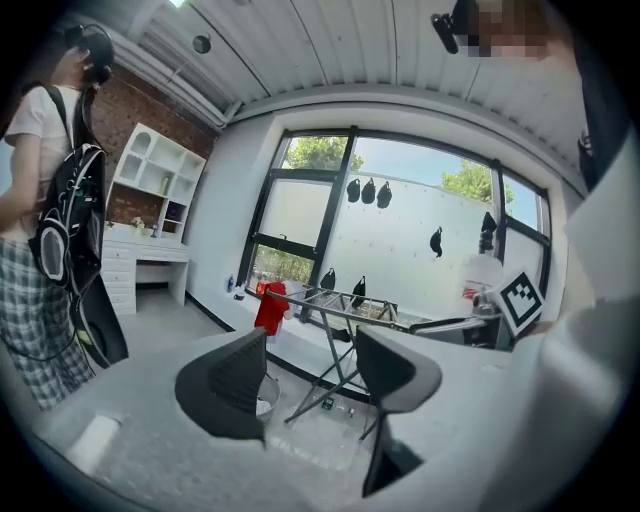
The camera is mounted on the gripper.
Is the surface at column 299, row 218 farther from the camera than the surface at column 430, row 282, or is it the other way around?
the surface at column 299, row 218
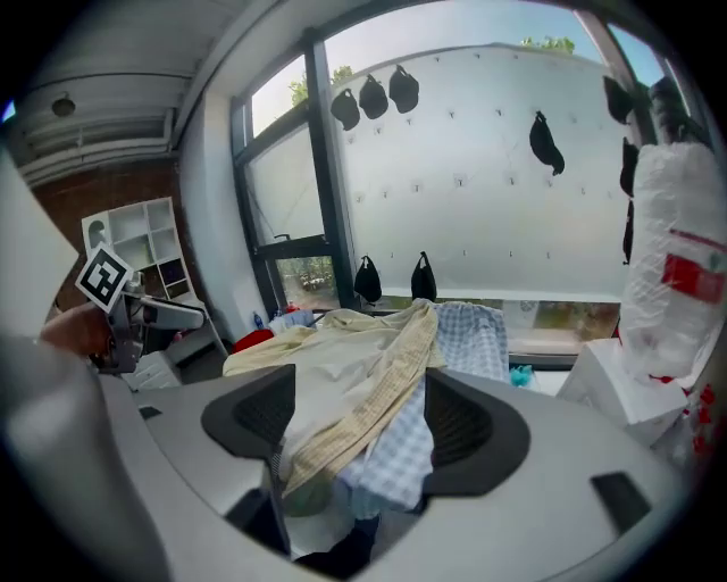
Is the surface at column 361, row 177 farther from the camera than the surface at column 212, row 189, or is it the other way around?
the surface at column 212, row 189
